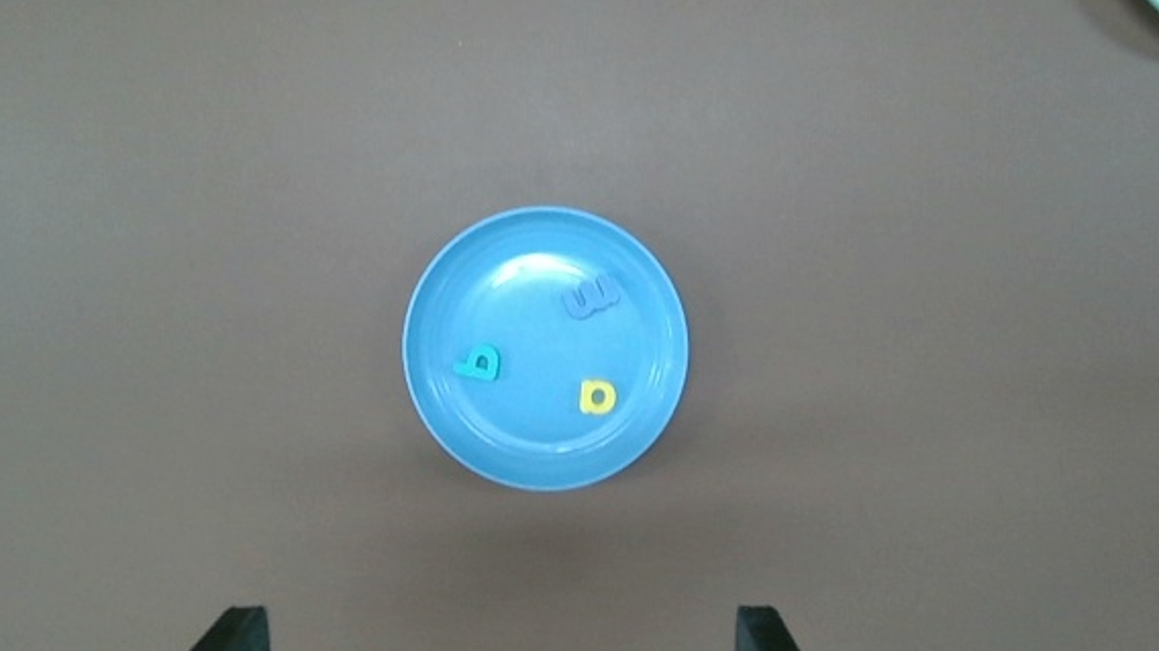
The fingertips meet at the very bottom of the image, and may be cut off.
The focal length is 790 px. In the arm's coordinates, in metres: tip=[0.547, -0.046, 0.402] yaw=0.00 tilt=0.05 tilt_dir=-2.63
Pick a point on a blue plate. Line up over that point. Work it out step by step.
Blue plate: pixel (545, 337)
Going straight down, the gripper lands at: (566, 348)
Offset right in the picture ≈ -0.015 m
Offset up in the picture ≈ 0.008 m
Picture right, in the arm's axes = (cos(yaw), sin(yaw)) = (cos(0.00), sin(0.00)) = (1.000, 0.000)
Picture up, in the arm's axes = (-sin(yaw), cos(yaw)) = (0.000, 1.000)
Move = offset right × picture right + offset up × picture up = -0.015 × (1.000, 0.000) + 0.008 × (0.000, 1.000) = (-0.015, 0.008) m
Goal = tip + move = (0.547, -0.046) + (-0.015, 0.008) = (0.532, -0.038) m
Distance to move = √((-0.015)² + 0.008²) = 0.017 m
Lined up already (within 0.02 m)? 0.017 < 0.02, so yes
